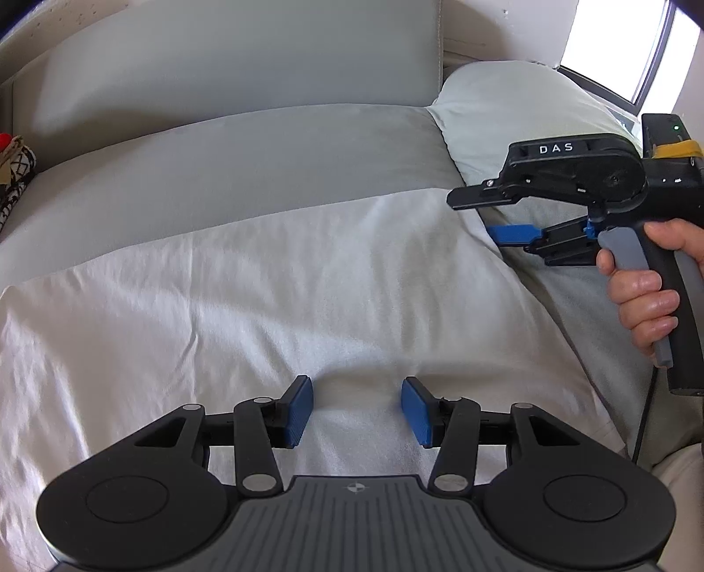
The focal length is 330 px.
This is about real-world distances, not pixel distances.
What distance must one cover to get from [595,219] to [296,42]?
445mm

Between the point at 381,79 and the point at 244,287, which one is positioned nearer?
the point at 244,287

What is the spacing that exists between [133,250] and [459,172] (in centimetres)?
34.1

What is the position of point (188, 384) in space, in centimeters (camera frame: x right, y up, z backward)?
(-8.7, -4.0, -14.9)

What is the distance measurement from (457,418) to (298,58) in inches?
19.45

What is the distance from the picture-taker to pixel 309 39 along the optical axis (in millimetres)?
346

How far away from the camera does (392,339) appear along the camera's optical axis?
0.574 ft

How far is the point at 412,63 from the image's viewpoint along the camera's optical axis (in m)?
0.381

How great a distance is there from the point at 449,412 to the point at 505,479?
45 mm

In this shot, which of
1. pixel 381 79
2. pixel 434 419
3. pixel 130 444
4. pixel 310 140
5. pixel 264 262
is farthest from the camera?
pixel 381 79

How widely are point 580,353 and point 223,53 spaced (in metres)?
0.564

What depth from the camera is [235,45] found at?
0.332 meters

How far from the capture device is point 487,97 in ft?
1.143

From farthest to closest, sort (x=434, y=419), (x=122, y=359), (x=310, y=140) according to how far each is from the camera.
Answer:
(x=310, y=140) → (x=122, y=359) → (x=434, y=419)

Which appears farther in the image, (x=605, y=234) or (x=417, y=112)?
(x=417, y=112)

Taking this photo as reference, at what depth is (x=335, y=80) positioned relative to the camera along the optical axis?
389 millimetres

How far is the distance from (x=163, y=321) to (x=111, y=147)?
1.290ft

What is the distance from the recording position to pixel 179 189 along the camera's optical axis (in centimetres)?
26.4

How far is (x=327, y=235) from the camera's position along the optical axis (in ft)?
0.735

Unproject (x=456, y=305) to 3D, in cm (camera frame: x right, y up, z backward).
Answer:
(6.2, 0.2, -19.2)

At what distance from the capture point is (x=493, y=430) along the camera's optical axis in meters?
0.089

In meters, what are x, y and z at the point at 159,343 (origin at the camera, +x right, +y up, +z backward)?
(-0.114, -0.020, -0.161)

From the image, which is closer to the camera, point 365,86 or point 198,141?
point 198,141
